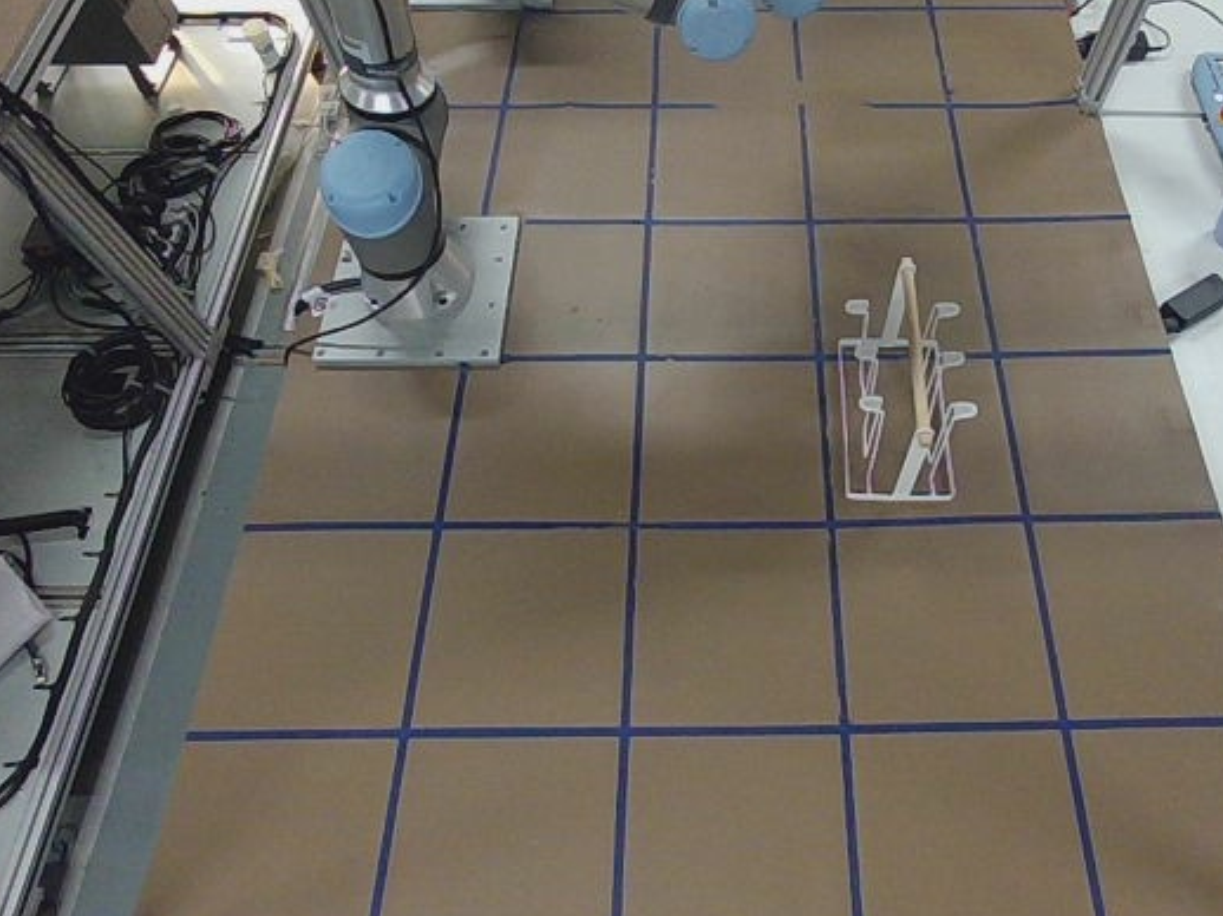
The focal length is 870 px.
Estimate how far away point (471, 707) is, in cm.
95.8
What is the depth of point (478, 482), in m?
1.091
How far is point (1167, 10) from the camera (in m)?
1.645
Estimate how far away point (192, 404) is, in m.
1.925
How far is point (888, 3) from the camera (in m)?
1.551
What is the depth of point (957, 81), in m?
1.443
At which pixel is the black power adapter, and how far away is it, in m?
(1174, 312), 1.274 m
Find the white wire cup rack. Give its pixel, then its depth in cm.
(898, 416), 113.2 cm
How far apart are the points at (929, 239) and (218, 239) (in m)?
1.774
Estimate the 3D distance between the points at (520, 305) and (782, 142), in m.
0.492
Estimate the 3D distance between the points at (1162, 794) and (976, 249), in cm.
73.6
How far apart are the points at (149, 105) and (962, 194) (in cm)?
221.7
